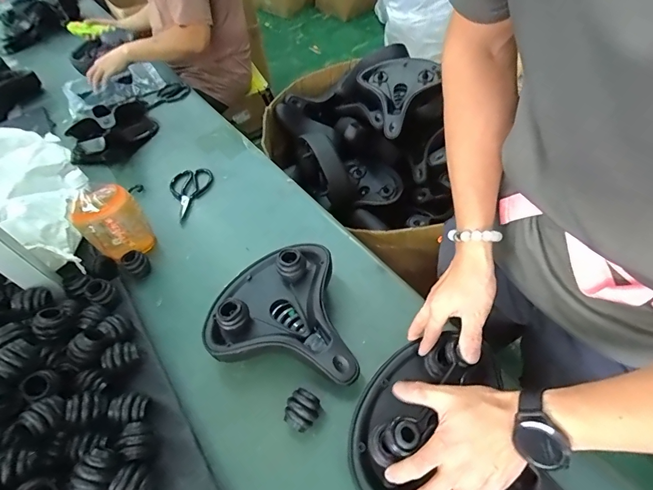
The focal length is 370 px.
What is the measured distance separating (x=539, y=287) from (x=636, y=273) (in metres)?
0.123

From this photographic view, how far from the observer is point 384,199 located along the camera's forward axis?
104.2cm

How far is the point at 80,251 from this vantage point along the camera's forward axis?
2.586 feet

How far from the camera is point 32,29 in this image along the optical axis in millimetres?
1775

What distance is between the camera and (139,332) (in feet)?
2.105

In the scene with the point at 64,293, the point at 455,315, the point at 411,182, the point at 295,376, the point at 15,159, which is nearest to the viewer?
the point at 455,315

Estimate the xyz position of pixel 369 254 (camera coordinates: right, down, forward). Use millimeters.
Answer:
(82, 18, 707)

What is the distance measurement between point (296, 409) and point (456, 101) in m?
0.442

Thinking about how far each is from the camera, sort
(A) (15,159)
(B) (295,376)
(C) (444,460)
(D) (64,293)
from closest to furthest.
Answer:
1. (C) (444,460)
2. (B) (295,376)
3. (D) (64,293)
4. (A) (15,159)

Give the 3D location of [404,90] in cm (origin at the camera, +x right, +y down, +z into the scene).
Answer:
(21.5, -42.7, 103.2)

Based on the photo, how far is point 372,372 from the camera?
580 mm

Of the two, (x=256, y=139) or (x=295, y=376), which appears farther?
(x=256, y=139)

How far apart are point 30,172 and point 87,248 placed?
0.229m

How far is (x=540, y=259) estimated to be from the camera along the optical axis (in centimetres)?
42.8

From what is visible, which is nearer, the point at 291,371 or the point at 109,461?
the point at 109,461

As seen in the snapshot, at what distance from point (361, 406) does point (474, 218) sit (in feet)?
0.910

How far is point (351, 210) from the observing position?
1044 millimetres

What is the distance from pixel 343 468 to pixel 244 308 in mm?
258

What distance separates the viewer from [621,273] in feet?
1.191

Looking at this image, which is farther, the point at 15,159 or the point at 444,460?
the point at 15,159

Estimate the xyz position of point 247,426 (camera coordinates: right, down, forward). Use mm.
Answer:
(-116, 264, 543)

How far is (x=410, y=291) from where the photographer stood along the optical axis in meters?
0.653

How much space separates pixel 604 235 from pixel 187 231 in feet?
2.389
